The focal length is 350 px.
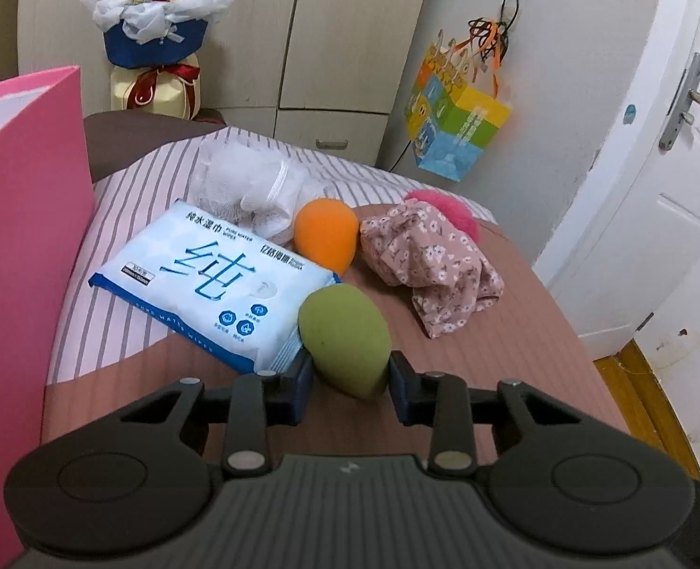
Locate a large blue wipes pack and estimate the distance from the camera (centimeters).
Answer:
(211,285), 16.6 centimeters

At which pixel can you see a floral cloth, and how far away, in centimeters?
(431,263), 17.2 centimeters

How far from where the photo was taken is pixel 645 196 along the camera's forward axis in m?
0.497

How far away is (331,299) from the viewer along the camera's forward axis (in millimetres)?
151

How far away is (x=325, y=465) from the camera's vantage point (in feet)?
0.188

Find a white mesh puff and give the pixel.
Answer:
(244, 188)

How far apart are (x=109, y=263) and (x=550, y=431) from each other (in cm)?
20.4

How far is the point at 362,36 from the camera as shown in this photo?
0.747 metres

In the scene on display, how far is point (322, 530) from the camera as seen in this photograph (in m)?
0.045

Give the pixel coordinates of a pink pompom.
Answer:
(443, 207)

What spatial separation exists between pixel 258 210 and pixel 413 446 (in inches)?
6.10

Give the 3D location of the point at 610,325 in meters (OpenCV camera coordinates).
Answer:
(0.836, 0.137, 0.905)

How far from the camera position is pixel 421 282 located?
0.606 feet

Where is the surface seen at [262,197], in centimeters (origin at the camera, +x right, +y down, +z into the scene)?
(-5.1, -5.1, 19.8)

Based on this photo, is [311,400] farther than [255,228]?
No

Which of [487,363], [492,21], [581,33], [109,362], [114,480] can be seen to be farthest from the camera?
[492,21]

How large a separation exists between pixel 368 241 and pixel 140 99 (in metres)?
0.574

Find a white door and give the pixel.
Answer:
(665, 183)

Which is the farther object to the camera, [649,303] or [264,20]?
[649,303]

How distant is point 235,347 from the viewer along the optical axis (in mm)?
149

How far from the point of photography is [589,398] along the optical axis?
198mm

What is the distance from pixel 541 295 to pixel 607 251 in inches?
19.89

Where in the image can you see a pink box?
(18,230)
